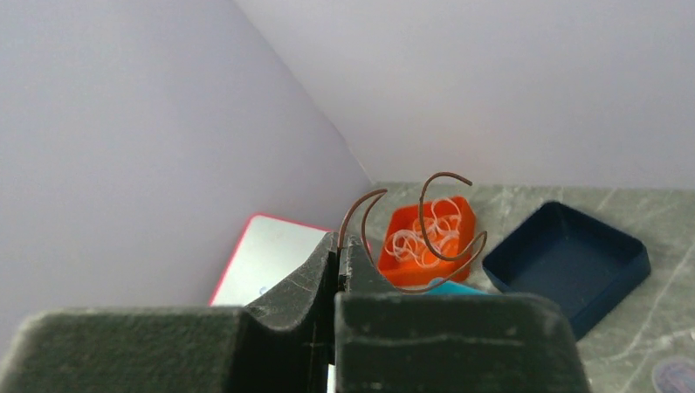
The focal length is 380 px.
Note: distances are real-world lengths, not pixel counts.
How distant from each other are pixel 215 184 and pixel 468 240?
564 millimetres

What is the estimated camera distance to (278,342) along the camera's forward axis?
1.79 inches

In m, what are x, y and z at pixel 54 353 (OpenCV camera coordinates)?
(-0.025, 0.013, 0.032)

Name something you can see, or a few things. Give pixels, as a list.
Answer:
- orange box [391, 269]
- thin cable [422, 217]

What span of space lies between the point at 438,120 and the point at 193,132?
0.531 m

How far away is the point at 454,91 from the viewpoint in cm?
73.2

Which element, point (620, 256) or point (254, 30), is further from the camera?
point (254, 30)

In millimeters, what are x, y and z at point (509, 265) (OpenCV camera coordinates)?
(300, 127, 691)

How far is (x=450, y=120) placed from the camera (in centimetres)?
79.6

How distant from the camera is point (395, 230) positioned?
34.94 inches

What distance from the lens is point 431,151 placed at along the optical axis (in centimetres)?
91.0

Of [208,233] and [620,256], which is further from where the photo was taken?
[208,233]

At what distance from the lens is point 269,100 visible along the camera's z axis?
0.941 metres

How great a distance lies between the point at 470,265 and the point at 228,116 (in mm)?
620

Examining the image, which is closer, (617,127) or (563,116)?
(617,127)

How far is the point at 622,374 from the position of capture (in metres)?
0.490

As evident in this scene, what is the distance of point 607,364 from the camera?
1.661ft

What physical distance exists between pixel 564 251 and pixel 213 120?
0.755 meters
